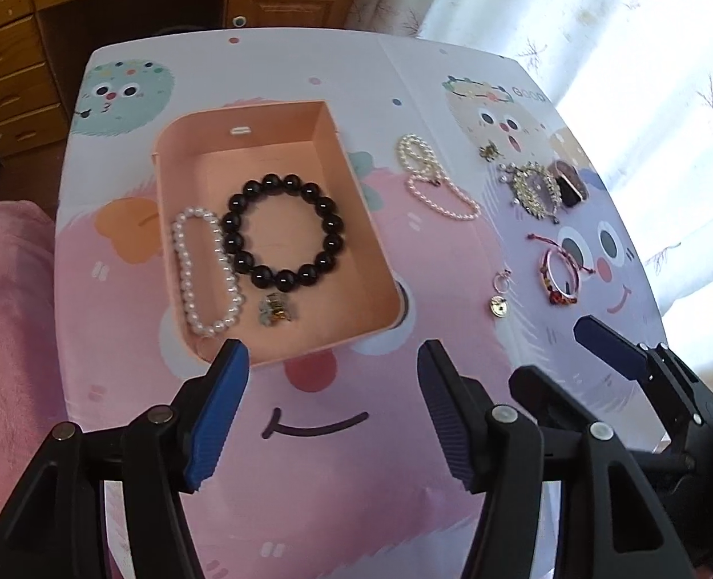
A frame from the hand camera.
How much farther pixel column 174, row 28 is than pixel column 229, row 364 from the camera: 50.7 cm.
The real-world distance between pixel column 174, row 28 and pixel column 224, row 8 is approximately 13.9 cm.
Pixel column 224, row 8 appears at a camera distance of 61.1 cm.
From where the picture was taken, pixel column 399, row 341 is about 25.2 cm away.
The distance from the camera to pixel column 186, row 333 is 18.6 cm.
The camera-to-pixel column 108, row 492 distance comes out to 15.6 cm.
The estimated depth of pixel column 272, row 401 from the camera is 21.2 cm.
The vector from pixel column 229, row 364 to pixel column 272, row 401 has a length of 12.2 cm.
